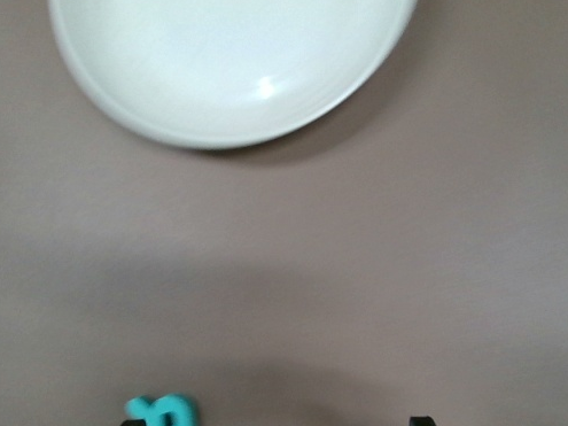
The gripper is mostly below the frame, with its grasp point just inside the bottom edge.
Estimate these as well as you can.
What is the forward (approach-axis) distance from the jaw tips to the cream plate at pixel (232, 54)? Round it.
Approximately 11 centimetres
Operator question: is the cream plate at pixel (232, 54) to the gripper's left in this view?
Yes
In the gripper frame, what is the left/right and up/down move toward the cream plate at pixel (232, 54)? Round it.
Left 3 centimetres, then up 17 centimetres
